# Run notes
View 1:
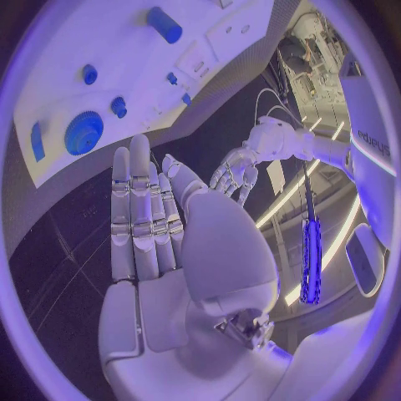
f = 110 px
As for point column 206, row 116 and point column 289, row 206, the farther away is point column 289, row 206.
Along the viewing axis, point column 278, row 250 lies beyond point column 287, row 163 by 1.14 m.
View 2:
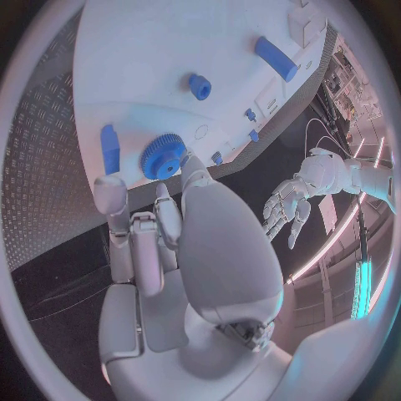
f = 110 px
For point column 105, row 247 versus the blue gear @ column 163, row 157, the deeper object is point column 105, row 247.
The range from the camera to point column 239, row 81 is 0.09 m.
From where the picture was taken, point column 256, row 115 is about 0.20 m away.
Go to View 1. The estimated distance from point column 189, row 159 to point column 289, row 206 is 3.01 m.
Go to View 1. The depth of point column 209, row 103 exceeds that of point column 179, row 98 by 0.21 m.
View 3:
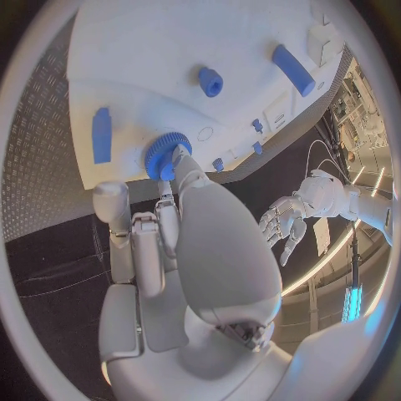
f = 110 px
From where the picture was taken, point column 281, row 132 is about 0.27 m away.
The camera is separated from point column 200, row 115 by 0.11 m.
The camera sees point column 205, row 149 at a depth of 0.18 m.
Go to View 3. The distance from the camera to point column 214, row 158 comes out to 0.22 m.
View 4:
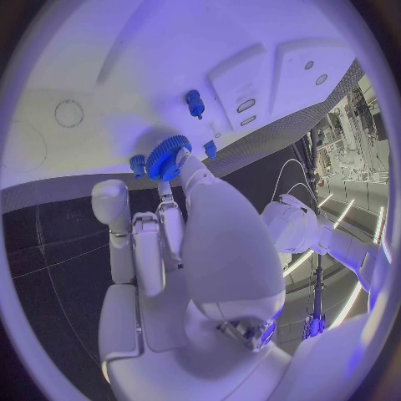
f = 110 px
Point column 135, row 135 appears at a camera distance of 0.10 m.
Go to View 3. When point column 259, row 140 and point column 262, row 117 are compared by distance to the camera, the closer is point column 262, row 117.
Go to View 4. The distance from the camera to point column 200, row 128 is 0.14 m.
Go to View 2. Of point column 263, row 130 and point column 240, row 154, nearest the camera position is point column 263, row 130.
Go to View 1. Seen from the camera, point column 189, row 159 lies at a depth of 1.01 m.
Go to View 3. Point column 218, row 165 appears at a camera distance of 0.23 m.
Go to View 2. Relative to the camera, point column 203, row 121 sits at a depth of 0.13 m.
